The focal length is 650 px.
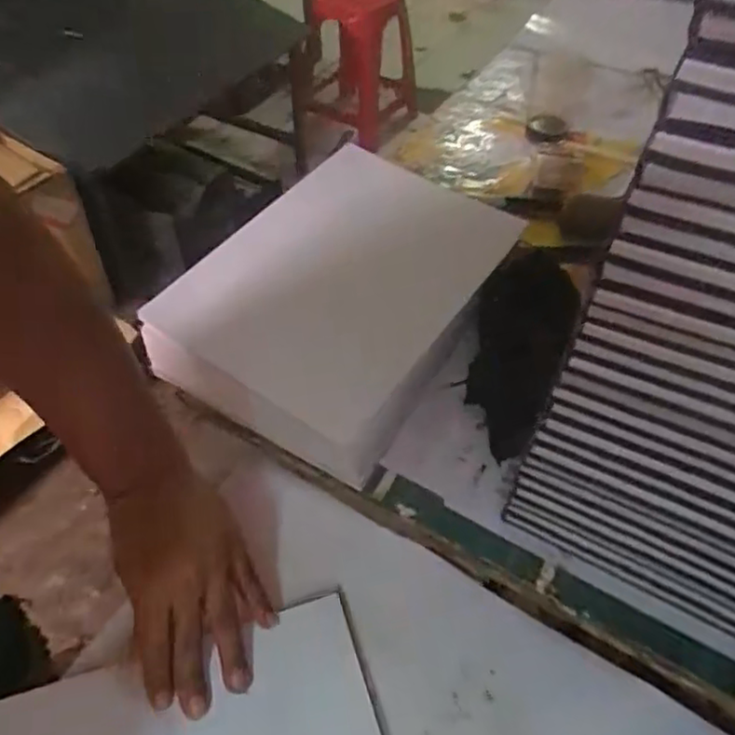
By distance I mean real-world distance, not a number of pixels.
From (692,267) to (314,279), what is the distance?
0.35 m

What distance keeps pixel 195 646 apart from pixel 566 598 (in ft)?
0.78

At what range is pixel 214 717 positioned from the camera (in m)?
0.52

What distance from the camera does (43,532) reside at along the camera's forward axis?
1.29m

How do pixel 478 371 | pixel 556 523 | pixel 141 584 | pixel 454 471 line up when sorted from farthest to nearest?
1. pixel 478 371
2. pixel 454 471
3. pixel 556 523
4. pixel 141 584

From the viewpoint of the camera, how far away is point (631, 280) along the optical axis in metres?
0.28

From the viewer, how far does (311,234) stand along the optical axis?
0.57 meters

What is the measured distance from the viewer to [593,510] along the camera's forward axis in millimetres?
418

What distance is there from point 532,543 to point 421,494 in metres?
0.08

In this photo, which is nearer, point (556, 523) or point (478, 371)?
point (556, 523)

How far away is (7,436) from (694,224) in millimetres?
1364

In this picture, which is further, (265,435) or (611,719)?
(265,435)

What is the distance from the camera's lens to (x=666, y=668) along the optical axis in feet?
1.39

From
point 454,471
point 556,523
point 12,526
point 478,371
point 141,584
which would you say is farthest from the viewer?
point 12,526

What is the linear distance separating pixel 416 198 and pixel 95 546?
105.7cm

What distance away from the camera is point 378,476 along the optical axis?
0.49m

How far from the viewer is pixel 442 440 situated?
507mm

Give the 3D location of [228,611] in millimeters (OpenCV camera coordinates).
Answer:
(-91, 158, 437)

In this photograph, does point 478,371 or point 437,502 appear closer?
point 437,502

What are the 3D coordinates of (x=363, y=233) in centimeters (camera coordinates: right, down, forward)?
(-0.4, -12.3, 58.0)

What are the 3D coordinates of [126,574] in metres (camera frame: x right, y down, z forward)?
(-0.151, 0.128, 0.412)

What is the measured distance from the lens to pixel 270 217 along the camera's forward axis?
57.0 cm

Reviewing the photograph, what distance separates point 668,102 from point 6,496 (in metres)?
1.40
